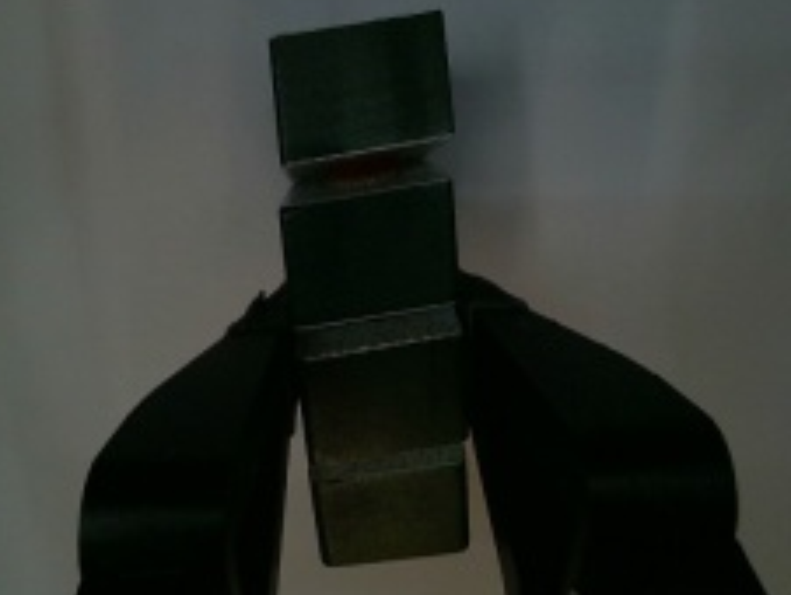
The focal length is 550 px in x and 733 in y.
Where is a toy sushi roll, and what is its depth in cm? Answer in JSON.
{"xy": [369, 103], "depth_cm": 10.7}
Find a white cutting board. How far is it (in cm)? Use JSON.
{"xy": [106, 40], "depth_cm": 17.6}
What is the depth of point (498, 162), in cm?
16.2
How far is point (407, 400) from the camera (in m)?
0.109
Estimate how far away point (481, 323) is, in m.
0.109
